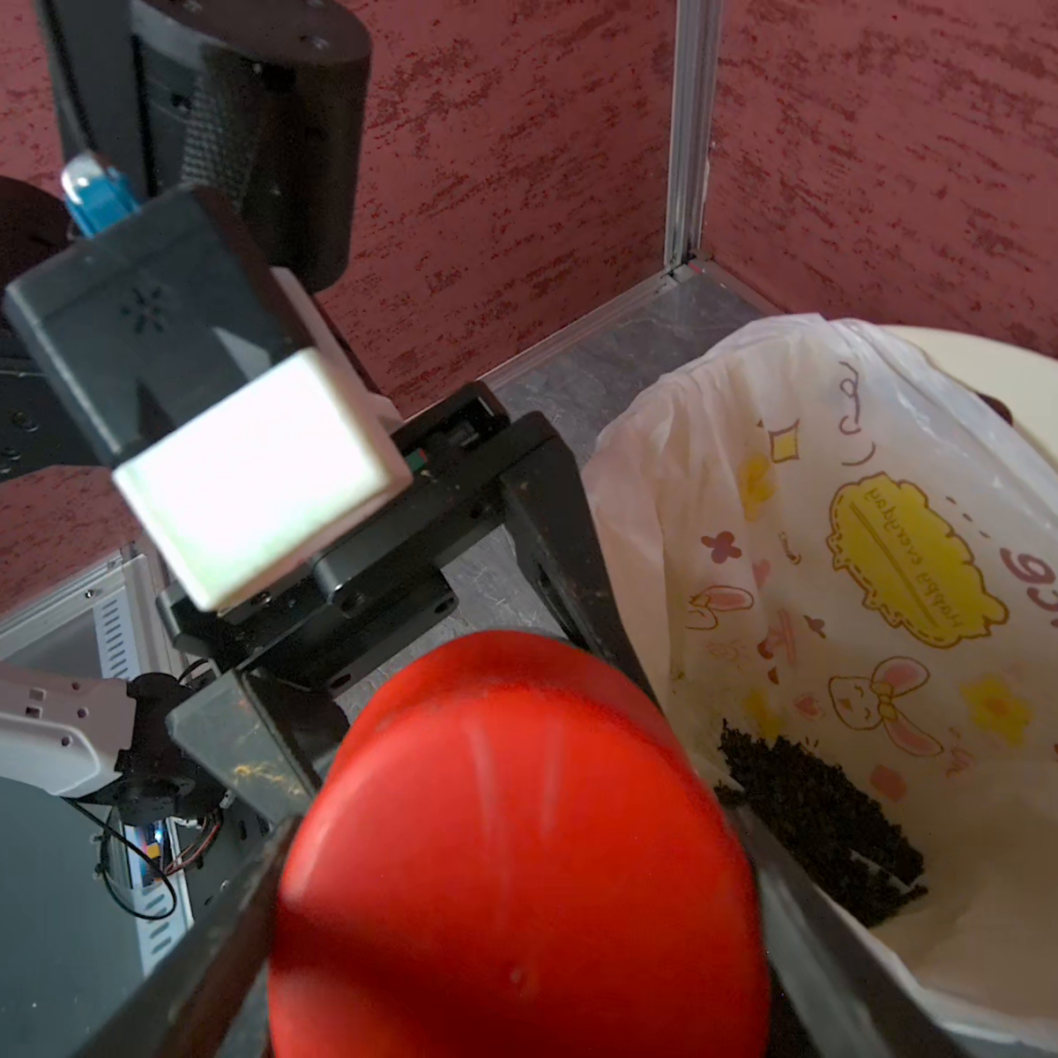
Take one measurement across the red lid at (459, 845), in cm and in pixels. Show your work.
Physical size ~ 5.6 cm
Opposite edges: (294, 845), (738, 845)
Size in pixels = 738 - 294 = 444 px
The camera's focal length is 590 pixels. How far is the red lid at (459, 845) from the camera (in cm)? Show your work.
Depth = focal length * physical size / size in pixels = 590 * 5.6 / 444 = 7.4 cm
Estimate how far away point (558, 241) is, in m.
0.731
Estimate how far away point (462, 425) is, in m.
0.162
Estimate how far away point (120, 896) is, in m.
0.505
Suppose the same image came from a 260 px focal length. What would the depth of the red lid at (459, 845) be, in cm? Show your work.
Depth = focal length * physical size / size in pixels = 260 * 5.6 / 444 = 3.3 cm
